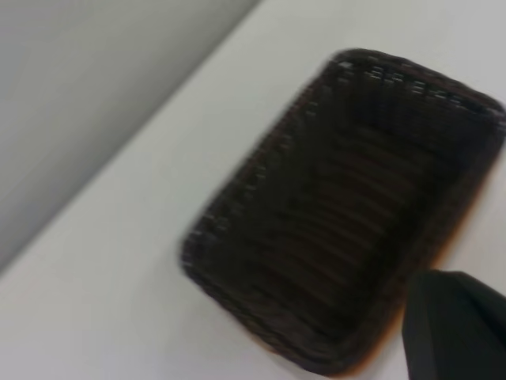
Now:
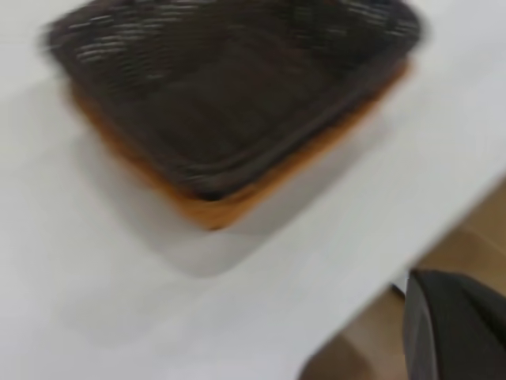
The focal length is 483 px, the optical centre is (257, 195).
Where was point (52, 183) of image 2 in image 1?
[212, 340]
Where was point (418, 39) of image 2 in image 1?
[492, 130]
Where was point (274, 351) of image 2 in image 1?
out of view
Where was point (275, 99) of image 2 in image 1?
[368, 200]
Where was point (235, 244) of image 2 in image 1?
[378, 356]
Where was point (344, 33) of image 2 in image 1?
[413, 120]
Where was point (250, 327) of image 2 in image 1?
out of view
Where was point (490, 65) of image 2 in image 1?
out of view
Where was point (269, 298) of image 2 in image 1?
out of view
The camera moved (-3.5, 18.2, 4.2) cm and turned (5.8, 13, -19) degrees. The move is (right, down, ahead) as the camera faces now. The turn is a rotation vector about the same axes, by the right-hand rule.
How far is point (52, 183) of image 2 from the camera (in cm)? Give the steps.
Same point in image 1: (212, 340)
Lens distortion: small
Corrected for the turn = (212, 340) rotated by (-5.8, -13, 19) degrees = (36, 361)
Disparity in y = 361 − 183 = 178 px
Pixels from centre = 361 − 195 = 166 px
Depth = (focal length × move down − pixels from centre × move ahead) / disparity = (483 × 18.2 − 166 × 4.2) / 178 = (8790.6 − 697.2) / 178 = 8093.4 / 178 = 45.5 cm
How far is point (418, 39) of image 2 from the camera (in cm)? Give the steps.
Same point in image 1: (492, 130)
Lens distortion: small
Corrected for the turn = (492, 130) rotated by (-5.8, -13, 19) degrees = (369, 238)
Disparity in y = 238 − 39 = 199 px
Pixels from centre = 238 − 195 = 43 px
Depth = (focal length × move down − pixels from centre × move ahead) / disparity = (483 × 18.2 − 43 × 4.2) / 199 = (8790.6 − 180.6) / 199 = 8610 / 199 = 43.3 cm
